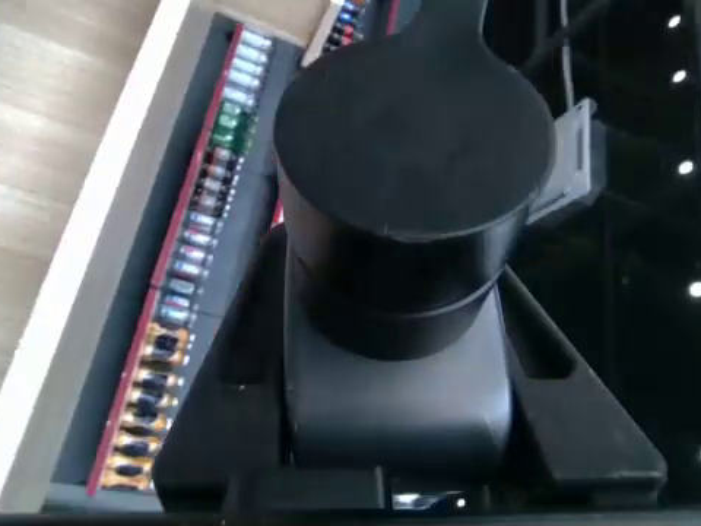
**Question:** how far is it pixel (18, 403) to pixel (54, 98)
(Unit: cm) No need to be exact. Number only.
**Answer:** 39

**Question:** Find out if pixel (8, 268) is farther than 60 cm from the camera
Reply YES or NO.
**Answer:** NO

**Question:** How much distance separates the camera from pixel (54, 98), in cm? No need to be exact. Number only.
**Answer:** 53

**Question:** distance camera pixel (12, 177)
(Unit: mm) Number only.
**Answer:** 488

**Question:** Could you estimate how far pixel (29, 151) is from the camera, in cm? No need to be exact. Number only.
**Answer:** 50

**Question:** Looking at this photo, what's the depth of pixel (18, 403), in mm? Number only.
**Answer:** 297

